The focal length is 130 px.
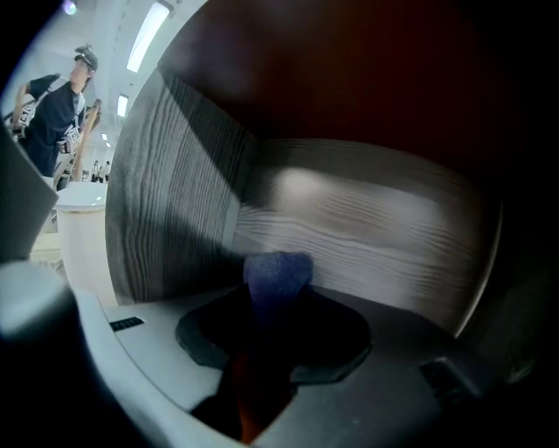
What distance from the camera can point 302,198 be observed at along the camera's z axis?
130 millimetres

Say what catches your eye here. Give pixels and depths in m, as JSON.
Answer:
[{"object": "dark blue cloth", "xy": [278, 271], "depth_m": 0.077}]

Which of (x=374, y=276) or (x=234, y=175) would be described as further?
(x=234, y=175)

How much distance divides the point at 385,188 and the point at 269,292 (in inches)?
4.89

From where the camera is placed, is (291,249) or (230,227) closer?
(291,249)

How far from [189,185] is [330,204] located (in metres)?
0.129

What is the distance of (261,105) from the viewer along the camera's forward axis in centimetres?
9.0

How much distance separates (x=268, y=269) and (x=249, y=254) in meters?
0.086

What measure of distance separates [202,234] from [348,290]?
0.156m

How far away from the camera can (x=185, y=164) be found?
0.305 ft

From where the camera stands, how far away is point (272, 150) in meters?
0.147

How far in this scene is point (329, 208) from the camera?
0.118 metres

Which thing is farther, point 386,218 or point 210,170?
point 210,170

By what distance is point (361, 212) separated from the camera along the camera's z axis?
10.5cm

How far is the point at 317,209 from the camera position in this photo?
0.404 ft

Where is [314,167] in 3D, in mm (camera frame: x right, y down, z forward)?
(36, -53, 125)

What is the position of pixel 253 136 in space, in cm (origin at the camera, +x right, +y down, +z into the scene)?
(-3.0, -10.4, 14.7)

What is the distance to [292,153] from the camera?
135 millimetres
